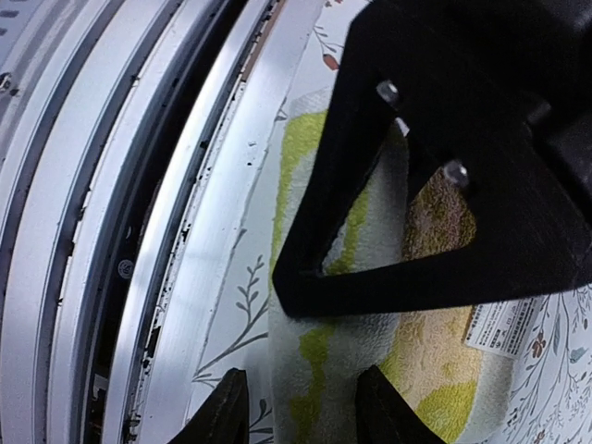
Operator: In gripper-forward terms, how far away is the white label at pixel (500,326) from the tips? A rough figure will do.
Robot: ~2 cm
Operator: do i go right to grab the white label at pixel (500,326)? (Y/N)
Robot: Y
